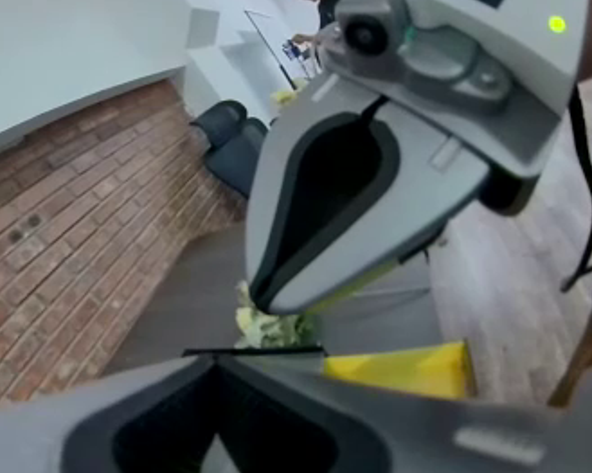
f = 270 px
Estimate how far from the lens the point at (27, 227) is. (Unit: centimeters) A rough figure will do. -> It's roughly 50cm from the lens.
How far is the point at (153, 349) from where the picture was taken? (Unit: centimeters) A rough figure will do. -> 61cm, roughly.
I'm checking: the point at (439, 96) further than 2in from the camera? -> yes
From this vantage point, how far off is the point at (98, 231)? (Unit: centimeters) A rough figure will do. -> Maybe 71cm.
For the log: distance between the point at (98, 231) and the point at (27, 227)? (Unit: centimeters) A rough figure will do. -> Somewhere around 23cm.
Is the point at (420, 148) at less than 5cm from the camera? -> no
